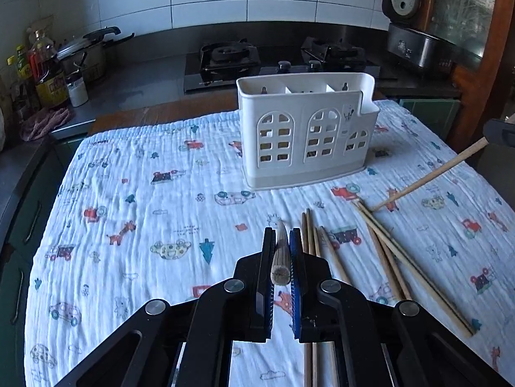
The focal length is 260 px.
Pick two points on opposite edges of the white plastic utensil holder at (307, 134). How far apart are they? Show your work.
True size ≈ 15.5 cm
Opposite edges: (305, 73), (314, 182)
Apparent size = √((314 - 305)² + (182 - 73)²) = 109 px
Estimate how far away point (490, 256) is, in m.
0.27
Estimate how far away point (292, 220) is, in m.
0.31
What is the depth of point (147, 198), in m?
0.33
